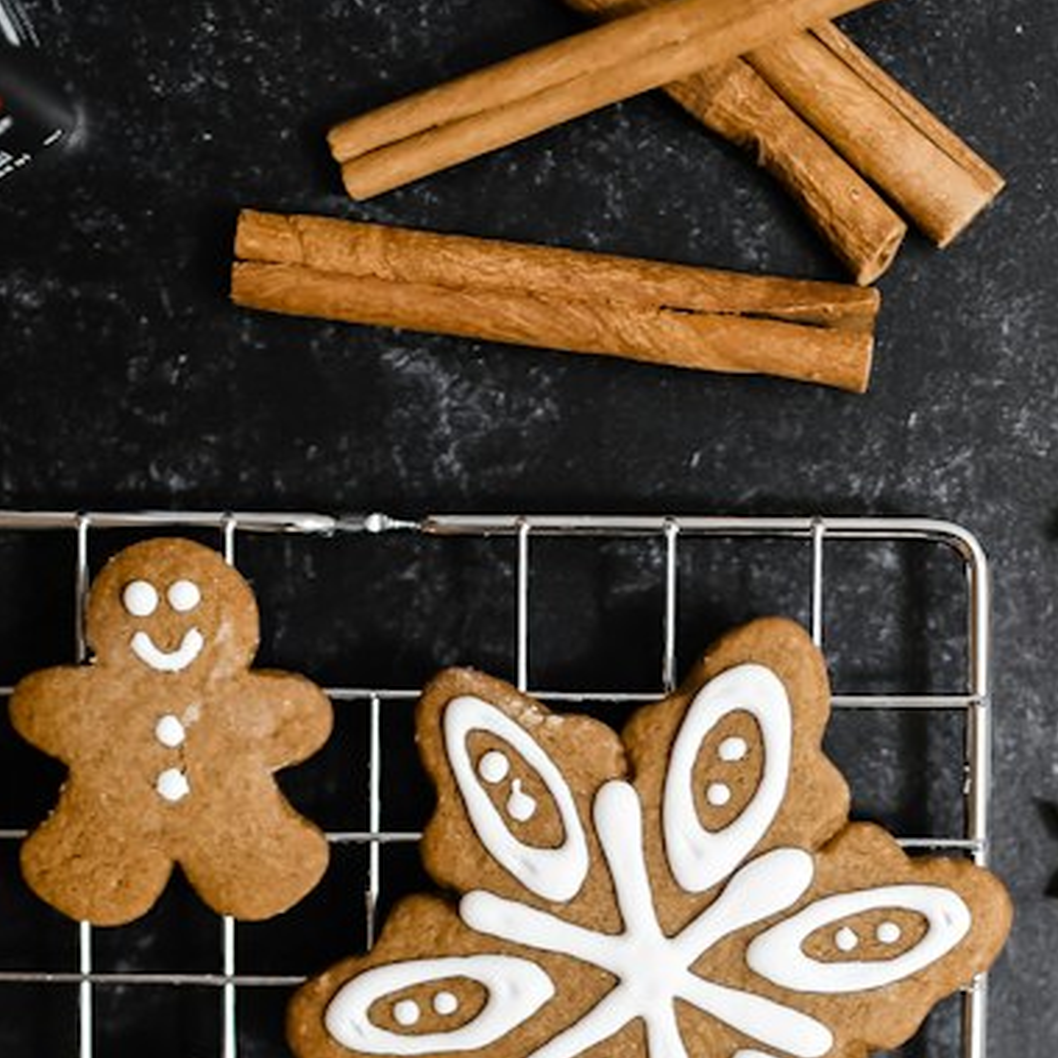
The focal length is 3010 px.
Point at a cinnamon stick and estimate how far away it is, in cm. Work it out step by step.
Pixel: (555, 296)
Edge pixels: (238, 254), (872, 338)
Size in the image = √((872 - 238)² + (338 - 254)²) = 640 px
Physical size ≈ 8.5 cm
Distance from the camera = focal length · physical size / size in the image = 3010 · 8.5 / 640 = 40.0 cm
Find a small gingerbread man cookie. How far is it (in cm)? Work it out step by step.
Pixel: (171, 747)
Edge pixels: (160, 897), (168, 538)
Size in the image = √((168 - 160)² + (897 - 538)²) = 359 px
Physical size ≈ 4.7 cm
Distance from the camera = focal length · physical size / size in the image = 3010 · 4.7 / 359 = 39.4 cm
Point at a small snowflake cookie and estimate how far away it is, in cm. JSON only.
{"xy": [661, 961], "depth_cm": 39.6}
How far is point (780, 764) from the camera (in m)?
0.393
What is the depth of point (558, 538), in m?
0.408
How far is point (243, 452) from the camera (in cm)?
40.8
